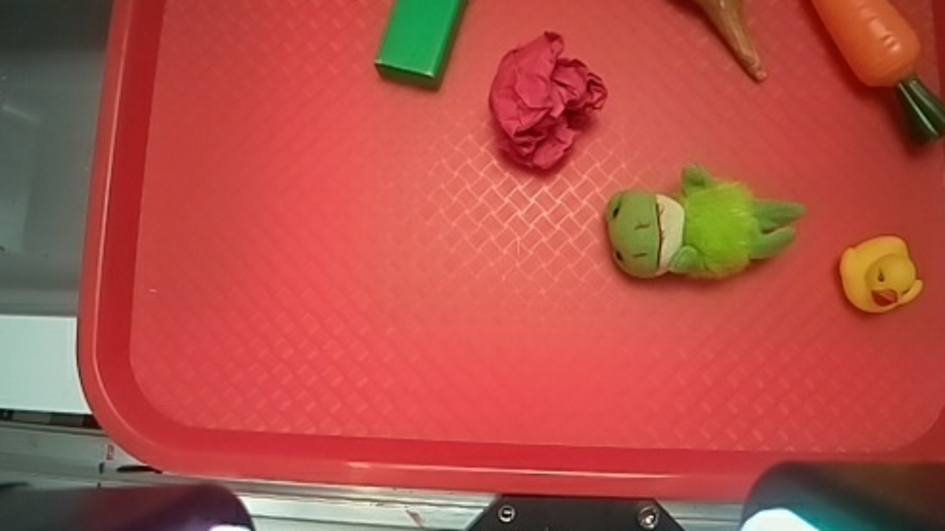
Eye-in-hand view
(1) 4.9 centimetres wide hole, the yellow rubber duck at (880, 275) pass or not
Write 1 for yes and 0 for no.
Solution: 1
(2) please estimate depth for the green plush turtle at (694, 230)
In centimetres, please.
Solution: It's roughly 25.1 centimetres from the lens.
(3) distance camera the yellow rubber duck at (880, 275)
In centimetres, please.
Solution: I'd say 25.4 centimetres.
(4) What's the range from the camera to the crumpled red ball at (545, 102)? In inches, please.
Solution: It's about 9.9 inches away.
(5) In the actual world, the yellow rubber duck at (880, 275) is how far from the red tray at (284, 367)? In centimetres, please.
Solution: Just about 25.8 centimetres.
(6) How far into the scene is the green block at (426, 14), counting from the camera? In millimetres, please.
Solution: The depth is 279 millimetres.
